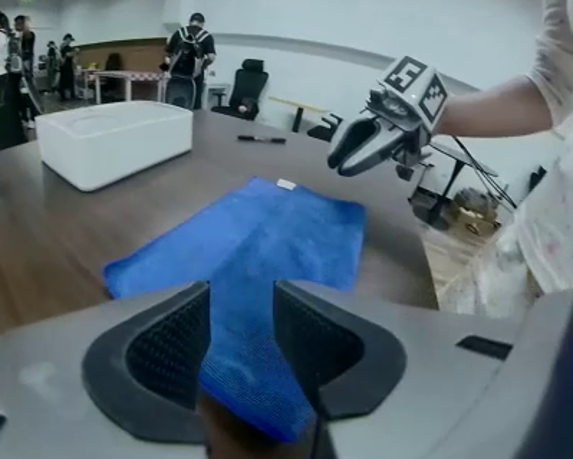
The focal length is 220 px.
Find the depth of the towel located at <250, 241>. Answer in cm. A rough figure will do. roughly 25 centimetres
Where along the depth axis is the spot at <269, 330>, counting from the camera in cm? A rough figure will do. roughly 18 centimetres
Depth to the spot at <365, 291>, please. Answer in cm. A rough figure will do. roughly 24 centimetres
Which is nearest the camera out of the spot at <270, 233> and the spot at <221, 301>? the spot at <221, 301>
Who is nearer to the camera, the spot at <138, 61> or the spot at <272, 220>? the spot at <272, 220>
